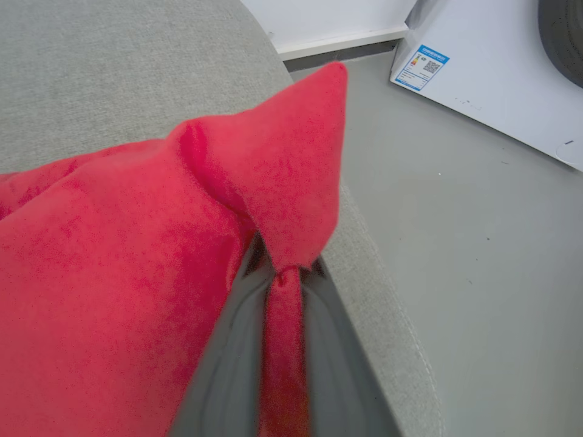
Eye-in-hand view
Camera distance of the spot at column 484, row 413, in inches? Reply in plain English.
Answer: Looking through the camera, the spot at column 484, row 413 is about 20.0 inches away.
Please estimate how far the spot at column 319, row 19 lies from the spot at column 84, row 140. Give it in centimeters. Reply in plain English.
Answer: The estimated distance from the spot at column 84, row 140 to the spot at column 319, row 19 is 55.9 centimeters.
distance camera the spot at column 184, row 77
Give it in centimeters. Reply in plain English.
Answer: Measured from the camera, the spot at column 184, row 77 is 22.8 centimeters away.
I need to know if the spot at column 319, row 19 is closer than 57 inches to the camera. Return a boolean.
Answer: True
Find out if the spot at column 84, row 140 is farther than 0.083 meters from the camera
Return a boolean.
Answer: True
